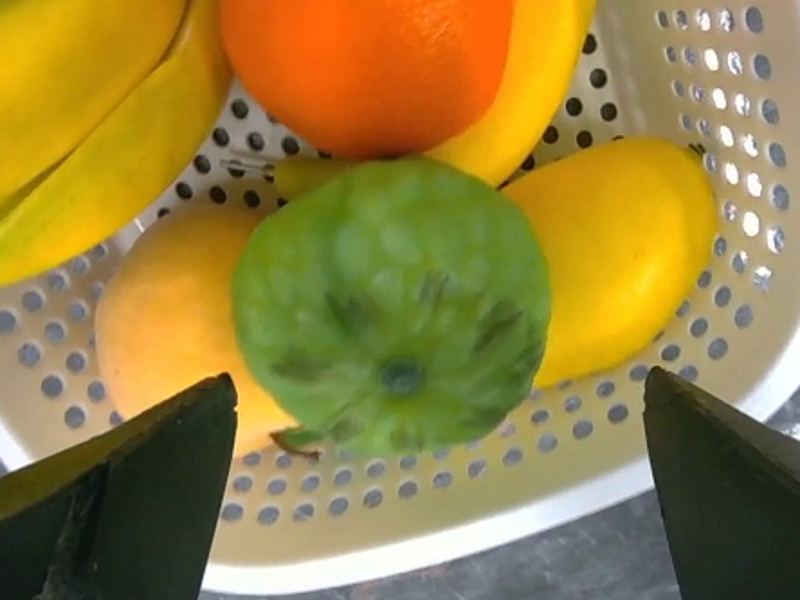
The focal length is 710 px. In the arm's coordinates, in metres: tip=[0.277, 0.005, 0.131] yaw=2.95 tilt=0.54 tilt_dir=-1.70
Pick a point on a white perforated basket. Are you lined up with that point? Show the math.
White perforated basket: pixel (797, 139)
Spot straight below the gripper: (438, 390)
Error right in the picture ≈ 0.086 m
Error up in the picture ≈ 0.048 m
Picture right, in the arm's axes = (cos(yaw), sin(yaw)) = (cos(2.95), sin(2.95)) = (-0.982, 0.190)
Picture up, in the arm's axes = (-sin(yaw), cos(yaw)) = (-0.190, -0.982)
Move = error right · picture right + error up · picture up = 0.086 · (-0.982, 0.190) + 0.048 · (-0.190, -0.982) = (-0.094, -0.031) m
Target = tip + move = (0.277, 0.005) + (-0.094, -0.031) = (0.183, -0.026) m
Distance to move = √((-0.094)² + (-0.031)²) = 0.099 m
Lined up (within 0.02 m)? 0.099 ≥ 0.02, so no
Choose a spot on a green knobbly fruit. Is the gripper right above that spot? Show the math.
Green knobbly fruit: pixel (390, 300)
Spot straight below the gripper: (438, 390)
Error right in the picture ≈ -0.008 m
Error up in the picture ≈ 0.023 m
Picture right, in the arm's axes = (cos(yaw), sin(yaw)) = (cos(2.95), sin(2.95)) = (-0.982, 0.190)
Picture up, in the arm's axes = (-sin(yaw), cos(yaw)) = (-0.190, -0.982)
Move = error right · picture right + error up · picture up = -0.008 · (-0.982, 0.190) + 0.023 · (-0.190, -0.982) = (0.003, -0.024) m
Target = tip + move = (0.277, 0.005) + (0.003, -0.024) = (0.280, -0.019) m
Distance to move = √(0.003² + (-0.024)²) = 0.024 m
Lined up (within 0.02 m)? 0.024 ≥ 0.02, so no
